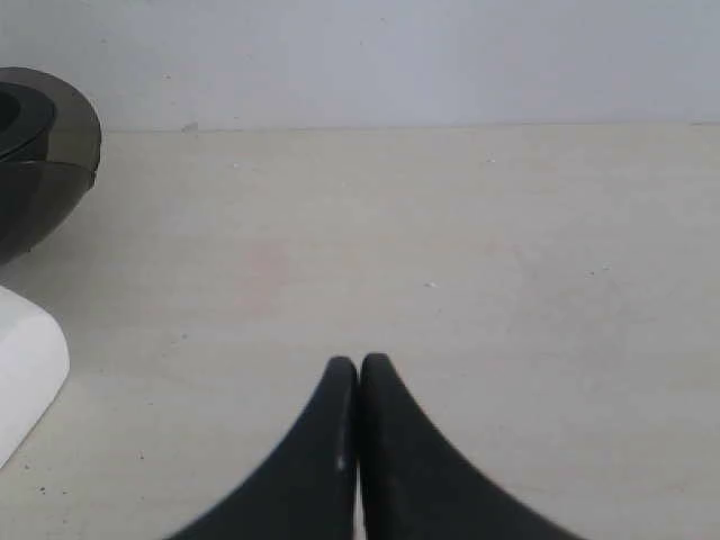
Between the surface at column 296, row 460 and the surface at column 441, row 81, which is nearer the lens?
surface at column 296, row 460
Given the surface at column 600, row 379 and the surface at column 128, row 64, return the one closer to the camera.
surface at column 600, row 379
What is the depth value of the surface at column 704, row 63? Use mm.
607
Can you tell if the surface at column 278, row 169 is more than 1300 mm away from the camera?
No
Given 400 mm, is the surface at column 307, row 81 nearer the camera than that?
No
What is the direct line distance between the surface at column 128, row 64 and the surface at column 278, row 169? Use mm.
226
